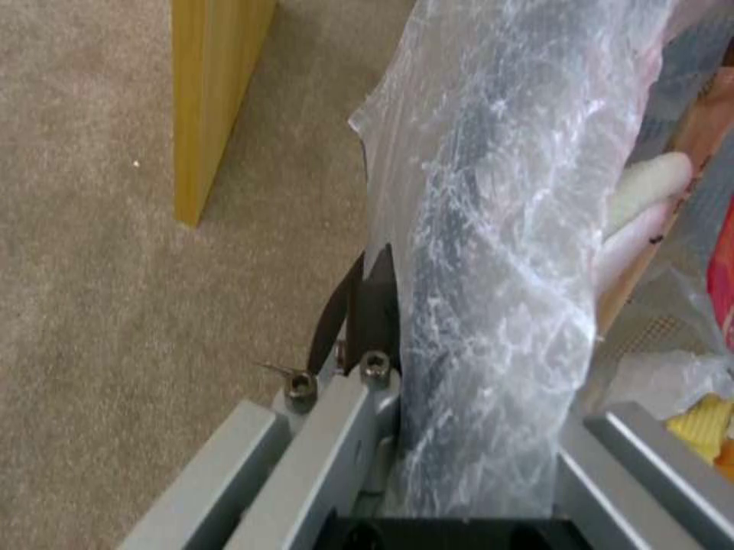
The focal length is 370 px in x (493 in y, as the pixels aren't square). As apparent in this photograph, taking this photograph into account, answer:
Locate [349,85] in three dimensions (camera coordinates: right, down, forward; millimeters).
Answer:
(-25, -226, 588)

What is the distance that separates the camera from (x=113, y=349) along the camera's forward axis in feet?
1.096

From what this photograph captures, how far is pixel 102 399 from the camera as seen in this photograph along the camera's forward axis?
0.317 metres

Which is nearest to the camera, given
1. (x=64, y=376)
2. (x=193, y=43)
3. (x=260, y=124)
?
(x=193, y=43)

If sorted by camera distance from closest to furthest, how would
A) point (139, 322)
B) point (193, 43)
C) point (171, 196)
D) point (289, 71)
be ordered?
point (193, 43) < point (139, 322) < point (171, 196) < point (289, 71)

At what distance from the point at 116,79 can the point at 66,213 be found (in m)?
0.150

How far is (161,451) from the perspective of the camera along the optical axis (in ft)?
1.051

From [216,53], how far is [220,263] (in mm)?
162

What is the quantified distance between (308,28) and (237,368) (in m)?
0.439

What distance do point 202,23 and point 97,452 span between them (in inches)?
10.55

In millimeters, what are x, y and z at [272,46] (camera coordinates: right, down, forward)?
(-139, -258, 555)

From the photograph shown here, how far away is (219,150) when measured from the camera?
1.402 ft

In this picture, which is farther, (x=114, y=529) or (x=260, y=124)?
(x=260, y=124)

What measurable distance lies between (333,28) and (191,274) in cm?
41.7

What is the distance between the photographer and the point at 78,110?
406 mm

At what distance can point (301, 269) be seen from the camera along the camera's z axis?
1.435ft

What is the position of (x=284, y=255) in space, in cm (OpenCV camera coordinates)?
(-9.5, -1.9, 43.6)

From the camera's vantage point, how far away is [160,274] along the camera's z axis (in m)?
0.375

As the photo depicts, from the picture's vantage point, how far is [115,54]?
45.1cm

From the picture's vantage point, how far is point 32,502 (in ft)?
0.909

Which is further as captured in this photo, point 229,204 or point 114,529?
point 229,204

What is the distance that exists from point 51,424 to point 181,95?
0.225 m
